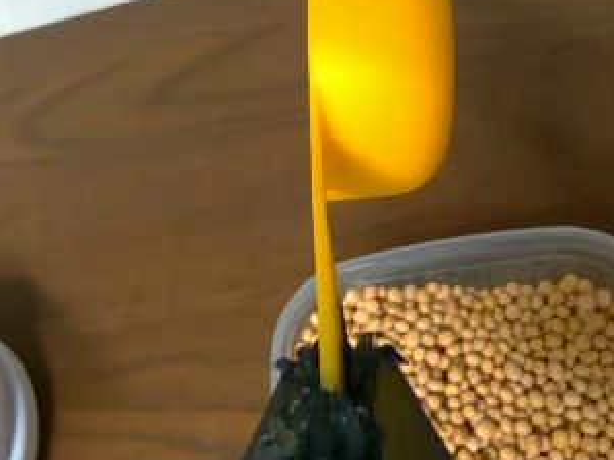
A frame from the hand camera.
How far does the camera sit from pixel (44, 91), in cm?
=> 50.3
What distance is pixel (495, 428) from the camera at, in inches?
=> 10.5
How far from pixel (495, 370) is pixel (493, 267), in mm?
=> 42
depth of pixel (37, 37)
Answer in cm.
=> 53.4
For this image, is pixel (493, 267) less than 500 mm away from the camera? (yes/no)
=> yes
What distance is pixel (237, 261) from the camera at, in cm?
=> 39.1
